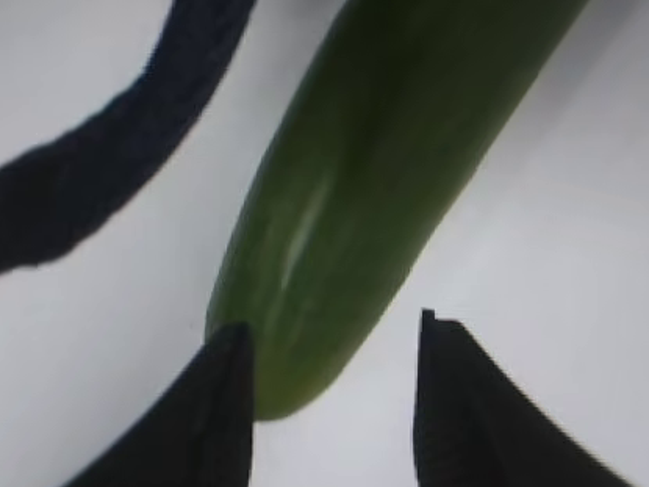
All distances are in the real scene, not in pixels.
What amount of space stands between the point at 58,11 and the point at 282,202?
93mm

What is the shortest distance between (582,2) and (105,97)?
0.129 meters

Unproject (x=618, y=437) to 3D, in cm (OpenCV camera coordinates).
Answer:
(8.1, 5.4, 21.4)

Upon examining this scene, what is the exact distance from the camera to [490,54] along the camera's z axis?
148mm

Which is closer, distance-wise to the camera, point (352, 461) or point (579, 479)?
point (579, 479)

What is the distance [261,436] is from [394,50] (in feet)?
0.447

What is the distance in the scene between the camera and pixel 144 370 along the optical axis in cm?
24.1

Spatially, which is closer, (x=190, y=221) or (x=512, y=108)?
(x=512, y=108)

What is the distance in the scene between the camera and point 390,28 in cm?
14.9

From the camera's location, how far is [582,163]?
0.633 ft

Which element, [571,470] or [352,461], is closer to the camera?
[571,470]

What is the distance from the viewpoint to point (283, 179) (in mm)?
165

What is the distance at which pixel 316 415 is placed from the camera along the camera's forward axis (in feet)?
0.763

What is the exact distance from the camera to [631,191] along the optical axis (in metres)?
0.193

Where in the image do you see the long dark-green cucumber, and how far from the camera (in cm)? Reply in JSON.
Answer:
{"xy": [432, 121], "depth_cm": 15.3}

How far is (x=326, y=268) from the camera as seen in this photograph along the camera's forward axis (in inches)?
6.55

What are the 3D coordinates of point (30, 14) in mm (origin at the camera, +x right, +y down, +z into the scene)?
(-80, -62, 211)

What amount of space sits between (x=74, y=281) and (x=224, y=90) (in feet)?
0.253
